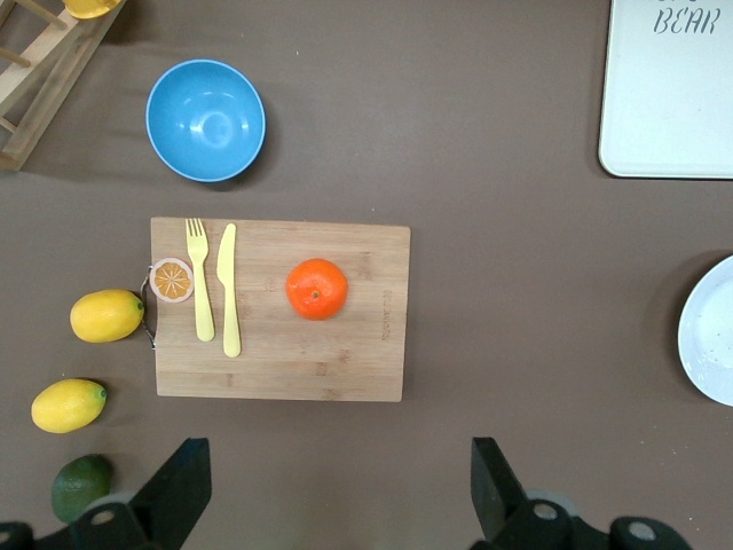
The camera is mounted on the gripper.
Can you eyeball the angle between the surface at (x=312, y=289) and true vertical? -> 84°
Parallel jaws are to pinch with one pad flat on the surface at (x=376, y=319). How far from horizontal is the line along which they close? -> 89°
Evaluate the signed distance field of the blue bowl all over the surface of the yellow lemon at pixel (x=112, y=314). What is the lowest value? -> 160 millimetres
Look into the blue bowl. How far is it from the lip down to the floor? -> 38 millimetres
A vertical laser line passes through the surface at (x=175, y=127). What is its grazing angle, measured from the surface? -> 46°
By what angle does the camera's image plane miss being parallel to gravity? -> 82°
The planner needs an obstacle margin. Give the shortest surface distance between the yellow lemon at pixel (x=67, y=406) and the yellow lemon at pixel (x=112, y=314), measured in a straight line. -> 62 millimetres
